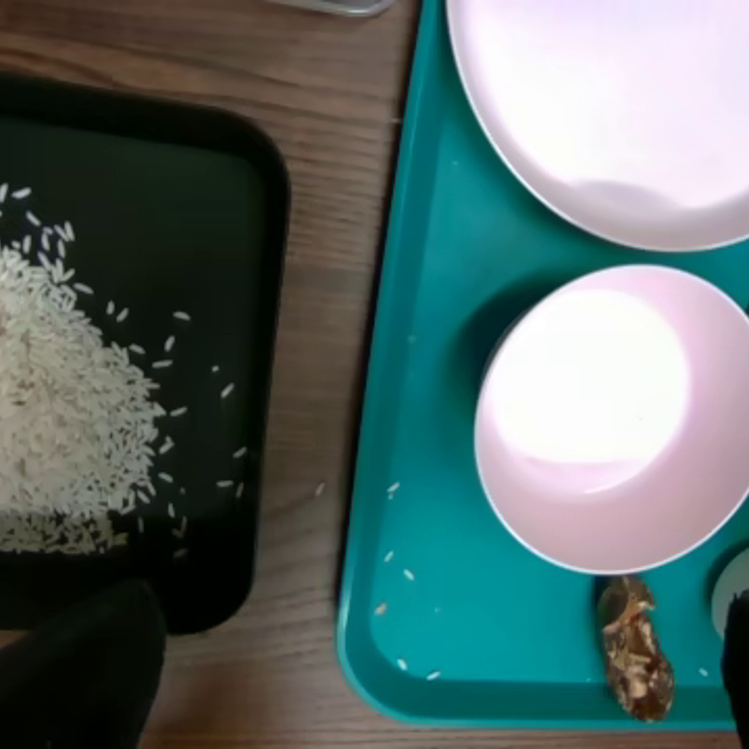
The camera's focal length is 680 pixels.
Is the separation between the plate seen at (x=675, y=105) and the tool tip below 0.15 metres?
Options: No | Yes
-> No
